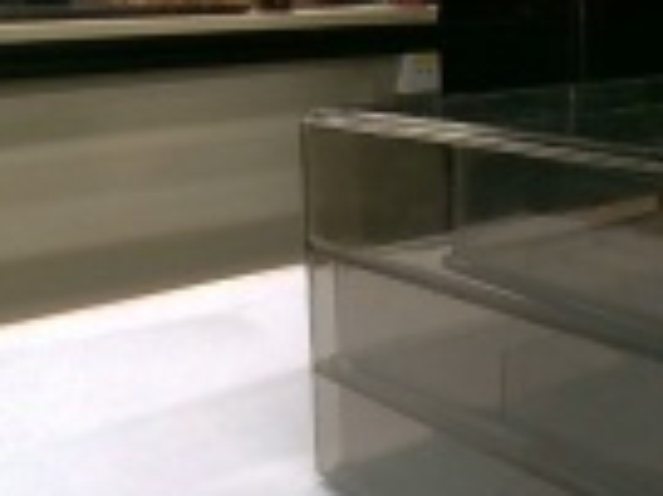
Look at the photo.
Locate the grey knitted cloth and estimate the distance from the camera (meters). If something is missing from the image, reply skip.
skip
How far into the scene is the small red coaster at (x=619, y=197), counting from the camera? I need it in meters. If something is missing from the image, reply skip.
skip
Need the farther of point (x=601, y=248) and point (x=385, y=144) from the camera.
Point (x=385, y=144) is farther.
Camera-to-box at (x=626, y=365) range? I need it in meters. If something is missing from the image, reply skip.
Maybe 0.225 m.
